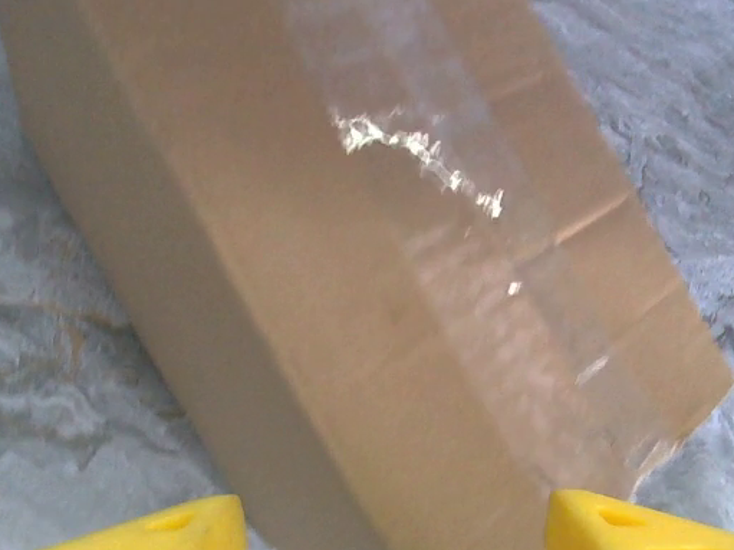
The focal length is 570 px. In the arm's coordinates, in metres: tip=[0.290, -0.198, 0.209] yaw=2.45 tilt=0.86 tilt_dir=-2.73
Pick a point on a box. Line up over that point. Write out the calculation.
Box: pixel (346, 194)
Going straight down, the gripper lands at: (337, 516)
Offset right in the image: about 0.000 m
Offset up in the image: about 0.072 m
Image right, in the arm's axes = (cos(yaw), sin(yaw)) = (cos(2.45), sin(2.45)) = (-0.770, 0.638)
Image up, in the arm's axes = (-sin(yaw), cos(yaw)) = (-0.638, -0.770)
Move = offset right * image right + offset up * image up = 0.000 * (-0.770, 0.638) + 0.072 * (-0.638, -0.770) = (-0.046, -0.055) m
Target = tip + move = (0.290, -0.198) + (-0.046, -0.055) = (0.244, -0.253) m
Distance to move = sqrt((-0.046)^2 + (-0.055)^2) = 0.072 m
Lined up already (within 0.02 m)? 0.072 >= 0.02, so no
